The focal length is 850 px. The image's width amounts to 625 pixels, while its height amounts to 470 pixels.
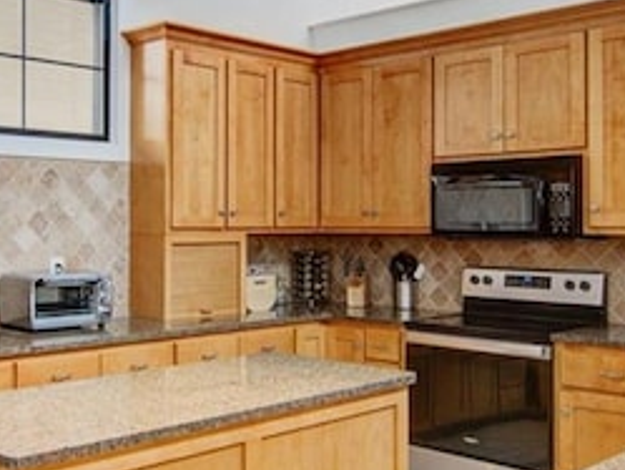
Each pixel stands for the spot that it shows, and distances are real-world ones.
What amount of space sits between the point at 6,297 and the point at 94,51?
57.9 inches

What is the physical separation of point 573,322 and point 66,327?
2.61m

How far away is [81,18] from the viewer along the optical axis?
443 centimetres

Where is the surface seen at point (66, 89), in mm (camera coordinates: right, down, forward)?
(-1311, -776, 4357)

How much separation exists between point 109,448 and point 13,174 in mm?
2471

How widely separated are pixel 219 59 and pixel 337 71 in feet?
2.95

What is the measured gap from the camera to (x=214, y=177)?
15.4 feet

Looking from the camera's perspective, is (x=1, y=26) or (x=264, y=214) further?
(x=264, y=214)

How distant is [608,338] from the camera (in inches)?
161

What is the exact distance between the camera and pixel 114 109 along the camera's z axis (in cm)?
452

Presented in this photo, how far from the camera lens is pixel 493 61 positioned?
4717 millimetres

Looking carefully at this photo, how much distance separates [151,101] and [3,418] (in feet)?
8.95

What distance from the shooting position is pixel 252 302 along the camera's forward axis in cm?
499

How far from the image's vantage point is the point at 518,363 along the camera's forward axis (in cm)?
426

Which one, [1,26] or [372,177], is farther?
[372,177]

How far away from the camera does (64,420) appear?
2041mm

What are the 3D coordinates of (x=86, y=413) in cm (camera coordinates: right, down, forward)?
(-59, 46, 213)

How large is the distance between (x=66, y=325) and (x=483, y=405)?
2.07m

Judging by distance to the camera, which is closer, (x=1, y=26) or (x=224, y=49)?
(x=1, y=26)

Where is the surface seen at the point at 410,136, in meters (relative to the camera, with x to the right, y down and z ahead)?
(0.54, -0.56, 5.03)

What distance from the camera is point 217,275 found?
15.7 feet
